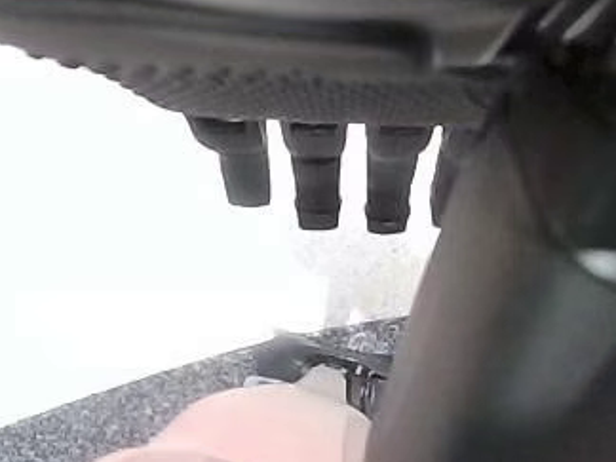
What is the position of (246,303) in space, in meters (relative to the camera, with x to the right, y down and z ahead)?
(-0.054, 0.065, 0.519)

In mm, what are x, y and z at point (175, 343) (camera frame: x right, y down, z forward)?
(-115, 99, 513)

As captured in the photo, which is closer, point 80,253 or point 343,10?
point 343,10

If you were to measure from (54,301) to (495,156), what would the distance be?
1.712 ft

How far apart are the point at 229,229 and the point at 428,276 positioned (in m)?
0.467

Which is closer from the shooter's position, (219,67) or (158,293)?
(219,67)

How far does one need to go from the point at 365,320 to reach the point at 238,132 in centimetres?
35.8

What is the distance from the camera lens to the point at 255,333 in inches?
20.25

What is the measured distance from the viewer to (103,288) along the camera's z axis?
522mm

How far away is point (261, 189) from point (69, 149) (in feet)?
1.284

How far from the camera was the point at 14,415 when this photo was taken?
0.497 m

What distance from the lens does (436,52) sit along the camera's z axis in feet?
0.194

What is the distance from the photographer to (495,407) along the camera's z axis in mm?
58

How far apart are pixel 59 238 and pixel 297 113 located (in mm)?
493

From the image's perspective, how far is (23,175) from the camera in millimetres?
541

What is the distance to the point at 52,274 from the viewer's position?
1.718 ft

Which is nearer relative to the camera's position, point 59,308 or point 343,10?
point 343,10

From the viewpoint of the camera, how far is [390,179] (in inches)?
7.24

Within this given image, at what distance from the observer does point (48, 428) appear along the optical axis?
1.621ft

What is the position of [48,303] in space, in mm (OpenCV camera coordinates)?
(-224, 64, 519)

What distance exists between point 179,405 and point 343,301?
168 millimetres
